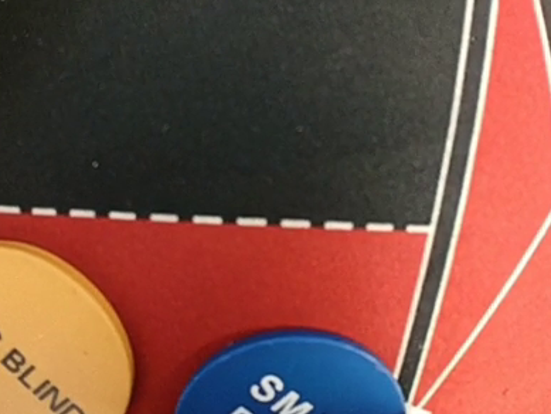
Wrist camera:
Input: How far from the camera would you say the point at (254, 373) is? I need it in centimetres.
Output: about 8.5 centimetres
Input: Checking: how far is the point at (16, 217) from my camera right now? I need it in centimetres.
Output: about 7.9 centimetres
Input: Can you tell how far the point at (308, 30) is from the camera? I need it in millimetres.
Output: about 74 millimetres
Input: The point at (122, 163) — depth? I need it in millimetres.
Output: about 78 millimetres
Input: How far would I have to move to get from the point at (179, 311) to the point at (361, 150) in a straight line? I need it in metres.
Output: about 0.044 metres
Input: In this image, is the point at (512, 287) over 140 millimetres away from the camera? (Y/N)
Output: N
